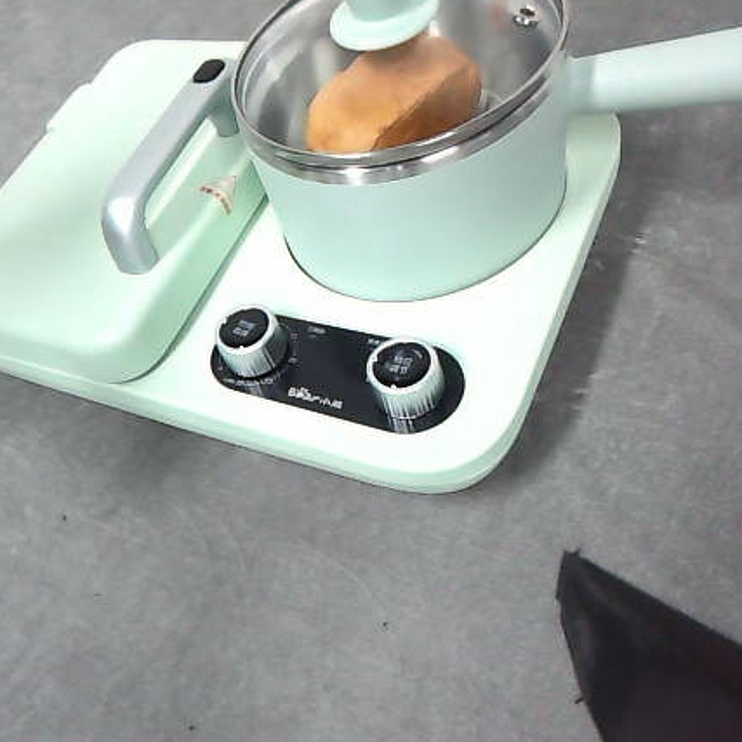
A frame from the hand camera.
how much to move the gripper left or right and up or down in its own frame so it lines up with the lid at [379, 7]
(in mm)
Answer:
right by 45 millimeters; up by 105 millimeters
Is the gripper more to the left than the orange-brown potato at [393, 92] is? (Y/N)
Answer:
Y
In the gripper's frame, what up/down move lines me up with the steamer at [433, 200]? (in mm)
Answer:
up by 28 millimeters
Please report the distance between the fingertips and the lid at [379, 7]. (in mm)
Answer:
297 millimeters
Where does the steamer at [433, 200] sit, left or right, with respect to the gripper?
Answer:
right
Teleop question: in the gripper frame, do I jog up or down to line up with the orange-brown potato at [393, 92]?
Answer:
up
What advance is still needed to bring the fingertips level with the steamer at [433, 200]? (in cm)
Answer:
25 centimeters
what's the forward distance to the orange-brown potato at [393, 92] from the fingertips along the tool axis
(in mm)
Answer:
283 millimeters
